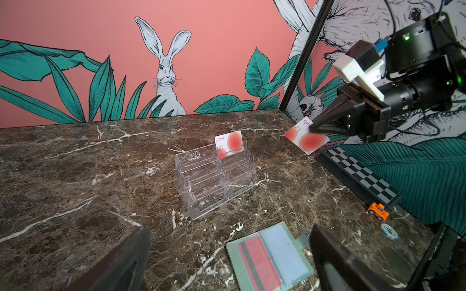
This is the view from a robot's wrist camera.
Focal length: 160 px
The direction from the red circle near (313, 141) to the red credit card in the image: down or up? Answer in JSON.

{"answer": "down"}

Would the fingers be to the left of the red circle in this picture? Answer in JSON.

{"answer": true}

Does the red credit card have to be pushed rightward to align with the gripper, assuming the gripper remains in place? Answer in JSON.

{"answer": false}

